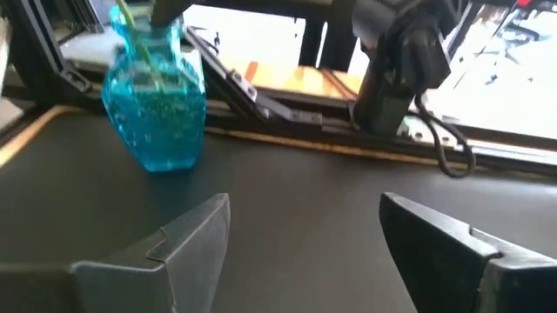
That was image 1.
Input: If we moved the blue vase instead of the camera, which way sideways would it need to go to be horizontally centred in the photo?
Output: right
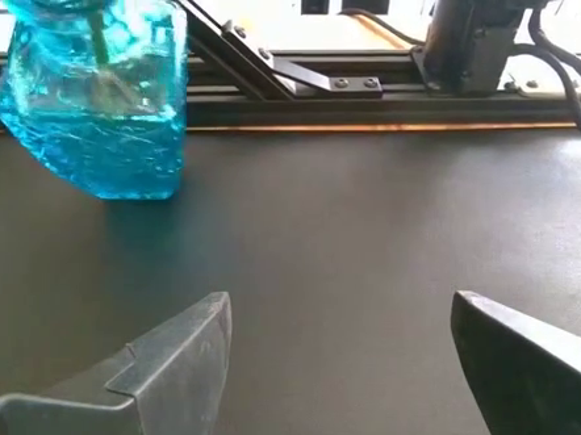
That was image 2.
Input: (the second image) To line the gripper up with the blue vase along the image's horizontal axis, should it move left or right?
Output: left
